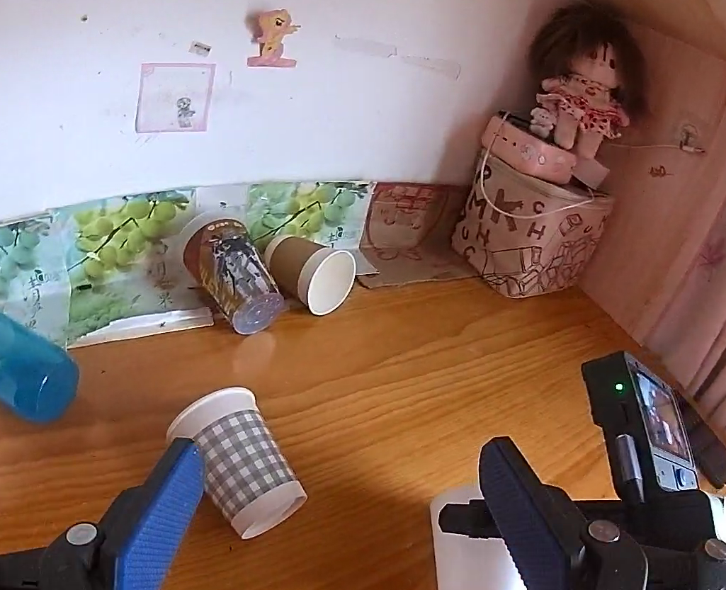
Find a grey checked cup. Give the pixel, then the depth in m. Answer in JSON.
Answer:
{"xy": [241, 469], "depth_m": 0.246}

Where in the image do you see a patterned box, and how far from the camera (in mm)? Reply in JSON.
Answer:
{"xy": [535, 239], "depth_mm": 535}

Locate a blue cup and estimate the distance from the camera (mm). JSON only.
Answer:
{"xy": [18, 366], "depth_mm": 261}

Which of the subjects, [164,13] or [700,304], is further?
[700,304]

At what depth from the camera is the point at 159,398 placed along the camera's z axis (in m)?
0.339

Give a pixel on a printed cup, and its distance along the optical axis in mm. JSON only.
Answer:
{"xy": [234, 278], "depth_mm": 398}

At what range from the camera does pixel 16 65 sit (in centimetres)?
25.6

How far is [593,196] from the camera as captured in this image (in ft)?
1.801

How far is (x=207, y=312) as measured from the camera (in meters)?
0.431

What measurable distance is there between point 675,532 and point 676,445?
0.215 ft

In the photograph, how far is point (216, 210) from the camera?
0.457m

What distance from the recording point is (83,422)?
0.972 ft

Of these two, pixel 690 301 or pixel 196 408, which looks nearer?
pixel 196 408

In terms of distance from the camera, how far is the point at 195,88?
37.0 cm

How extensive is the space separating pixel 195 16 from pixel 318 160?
0.220 metres

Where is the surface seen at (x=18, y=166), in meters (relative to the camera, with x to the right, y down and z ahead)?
(-0.331, -0.134, 0.313)

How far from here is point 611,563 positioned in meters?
0.060

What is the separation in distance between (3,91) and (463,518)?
1.644 ft

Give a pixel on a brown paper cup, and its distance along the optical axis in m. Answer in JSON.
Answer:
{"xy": [312, 274], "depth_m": 0.432}

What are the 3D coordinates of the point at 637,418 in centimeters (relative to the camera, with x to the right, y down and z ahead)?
(13.0, 5.5, 17.0)

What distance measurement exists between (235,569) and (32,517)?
0.527 feet

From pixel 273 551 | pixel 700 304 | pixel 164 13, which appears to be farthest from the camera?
pixel 700 304
